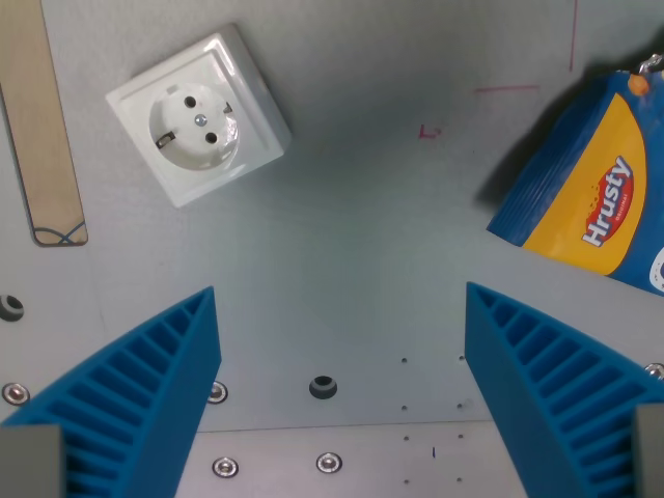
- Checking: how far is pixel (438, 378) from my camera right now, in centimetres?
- 41.7 centimetres
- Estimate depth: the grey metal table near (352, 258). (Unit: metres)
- 0.379 metres
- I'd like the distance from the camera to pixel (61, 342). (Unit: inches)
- 15.7 inches
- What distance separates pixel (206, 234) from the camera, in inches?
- 14.6 inches
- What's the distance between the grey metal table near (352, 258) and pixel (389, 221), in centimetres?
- 3.2 centimetres
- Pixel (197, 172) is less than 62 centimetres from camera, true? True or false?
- true
